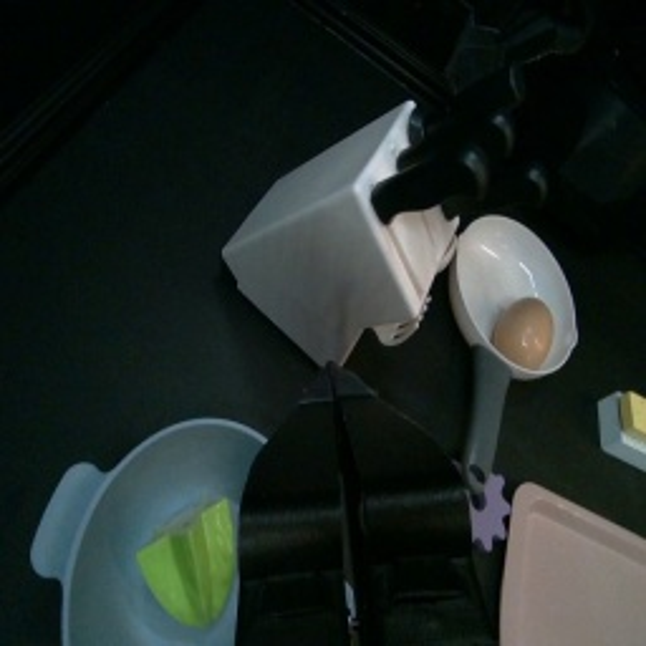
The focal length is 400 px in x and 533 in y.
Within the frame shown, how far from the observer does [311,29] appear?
0.411m

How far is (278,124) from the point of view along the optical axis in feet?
1.166

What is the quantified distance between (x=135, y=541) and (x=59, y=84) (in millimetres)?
254

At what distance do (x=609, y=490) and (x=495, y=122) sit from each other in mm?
278

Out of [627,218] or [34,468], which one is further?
[627,218]

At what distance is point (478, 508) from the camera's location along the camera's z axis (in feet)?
0.921

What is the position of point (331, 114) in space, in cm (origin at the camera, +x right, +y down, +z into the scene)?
(0.7, -15.2, 37.7)

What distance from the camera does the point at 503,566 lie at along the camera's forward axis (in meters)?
0.276

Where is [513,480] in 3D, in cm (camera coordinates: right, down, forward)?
(14.4, 8.9, 30.0)

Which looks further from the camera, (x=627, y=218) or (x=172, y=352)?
(x=627, y=218)

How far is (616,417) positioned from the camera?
0.324 metres

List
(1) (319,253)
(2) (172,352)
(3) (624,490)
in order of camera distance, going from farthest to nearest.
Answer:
1. (3) (624,490)
2. (2) (172,352)
3. (1) (319,253)

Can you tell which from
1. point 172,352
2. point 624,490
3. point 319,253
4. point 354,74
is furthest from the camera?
point 354,74

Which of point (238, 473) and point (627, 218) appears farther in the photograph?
point (627, 218)

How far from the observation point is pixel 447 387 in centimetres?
31.1

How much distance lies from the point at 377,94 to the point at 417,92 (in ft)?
0.166

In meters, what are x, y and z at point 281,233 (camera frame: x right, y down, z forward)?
(-0.025, -0.040, 0.226)

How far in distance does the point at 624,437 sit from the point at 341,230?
0.281 metres

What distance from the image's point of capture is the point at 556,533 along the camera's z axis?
294mm

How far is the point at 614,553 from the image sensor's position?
0.984ft

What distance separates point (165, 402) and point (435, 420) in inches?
7.57

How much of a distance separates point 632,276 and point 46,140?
546mm

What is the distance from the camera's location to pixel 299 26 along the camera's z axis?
16.05 inches
